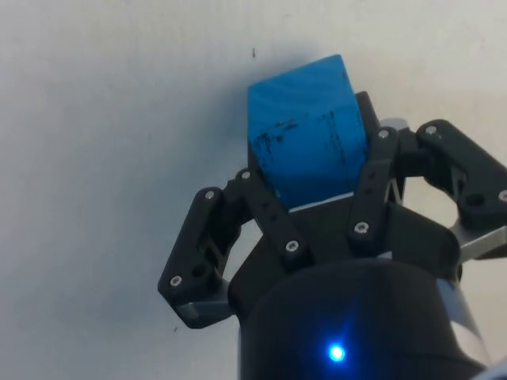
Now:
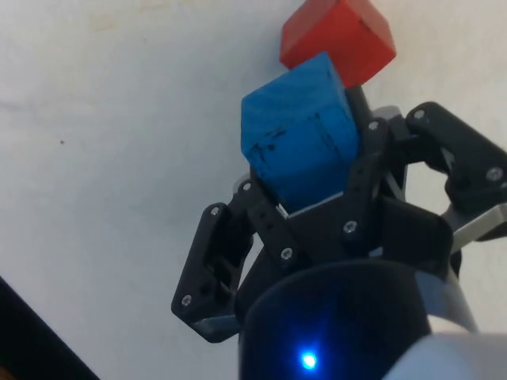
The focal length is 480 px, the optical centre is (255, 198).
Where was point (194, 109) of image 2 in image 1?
out of view
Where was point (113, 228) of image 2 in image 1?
out of view
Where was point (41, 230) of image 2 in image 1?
out of view
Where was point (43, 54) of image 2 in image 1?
out of view
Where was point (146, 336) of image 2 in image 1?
[9, 228]
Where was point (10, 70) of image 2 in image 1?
out of view
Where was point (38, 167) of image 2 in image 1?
out of view
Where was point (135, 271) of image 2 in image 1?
[24, 67]
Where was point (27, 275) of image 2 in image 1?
out of view
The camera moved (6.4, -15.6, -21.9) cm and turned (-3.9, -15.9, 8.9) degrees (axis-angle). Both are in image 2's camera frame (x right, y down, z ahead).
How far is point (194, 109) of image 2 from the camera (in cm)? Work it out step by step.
In image 1: out of view, so can't triangulate
Depth ~ 37.4 cm
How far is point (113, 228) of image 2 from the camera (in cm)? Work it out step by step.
In image 1: out of view, so can't triangulate
Depth ~ 47.2 cm
